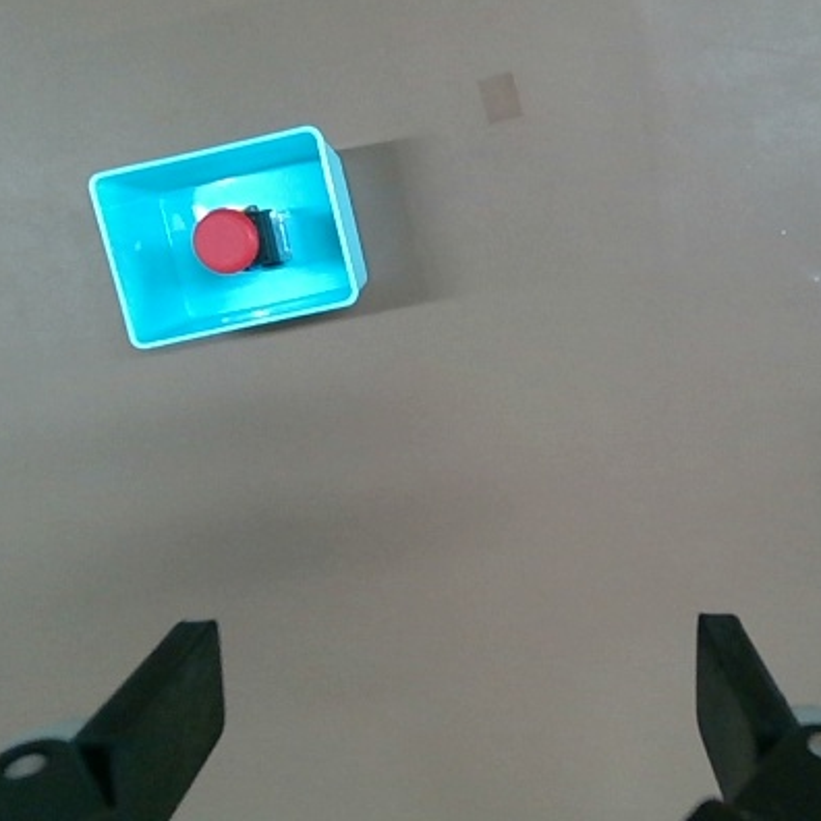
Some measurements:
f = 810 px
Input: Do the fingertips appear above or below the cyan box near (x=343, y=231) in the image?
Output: below
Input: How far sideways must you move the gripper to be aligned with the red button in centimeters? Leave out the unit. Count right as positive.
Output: -16.0
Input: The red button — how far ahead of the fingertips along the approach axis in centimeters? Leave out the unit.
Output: 31.5
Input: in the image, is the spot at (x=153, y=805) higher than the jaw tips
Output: no
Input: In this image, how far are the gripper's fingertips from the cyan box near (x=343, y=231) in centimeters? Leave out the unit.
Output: 35.2
